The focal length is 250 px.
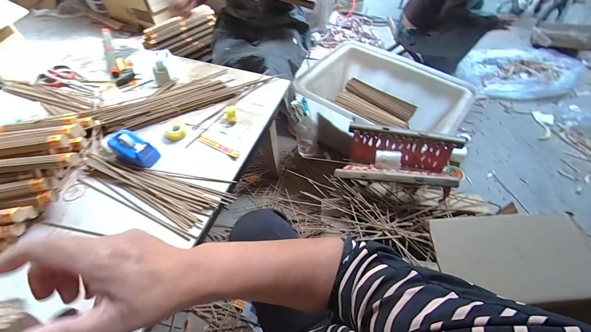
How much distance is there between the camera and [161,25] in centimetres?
109.2

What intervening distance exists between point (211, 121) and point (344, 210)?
439 millimetres

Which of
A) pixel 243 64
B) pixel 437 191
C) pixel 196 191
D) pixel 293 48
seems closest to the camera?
pixel 196 191

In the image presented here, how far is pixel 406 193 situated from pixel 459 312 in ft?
2.10

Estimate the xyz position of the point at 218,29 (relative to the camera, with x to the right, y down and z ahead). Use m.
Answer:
(-0.308, -0.542, 1.010)

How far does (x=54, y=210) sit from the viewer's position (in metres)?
0.52

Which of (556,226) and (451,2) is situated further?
(451,2)

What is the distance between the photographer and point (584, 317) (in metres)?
0.44

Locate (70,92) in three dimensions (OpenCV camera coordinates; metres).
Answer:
(-0.642, -0.210, 0.726)

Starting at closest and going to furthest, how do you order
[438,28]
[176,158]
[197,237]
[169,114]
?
[197,237]
[176,158]
[169,114]
[438,28]

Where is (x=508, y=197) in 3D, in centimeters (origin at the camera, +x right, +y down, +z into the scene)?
(84.7, 12.5, 101.1)

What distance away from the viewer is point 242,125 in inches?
26.21

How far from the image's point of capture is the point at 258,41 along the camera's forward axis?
3.060ft

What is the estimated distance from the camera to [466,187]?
1.05 m

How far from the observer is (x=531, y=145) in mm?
1207

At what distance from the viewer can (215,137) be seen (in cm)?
64.2

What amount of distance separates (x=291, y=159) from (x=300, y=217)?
0.29m

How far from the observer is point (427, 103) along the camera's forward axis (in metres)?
1.06

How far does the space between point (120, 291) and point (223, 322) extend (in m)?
0.71

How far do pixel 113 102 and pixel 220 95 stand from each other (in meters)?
0.29

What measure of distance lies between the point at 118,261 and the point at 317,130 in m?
0.96

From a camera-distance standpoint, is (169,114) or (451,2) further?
(451,2)
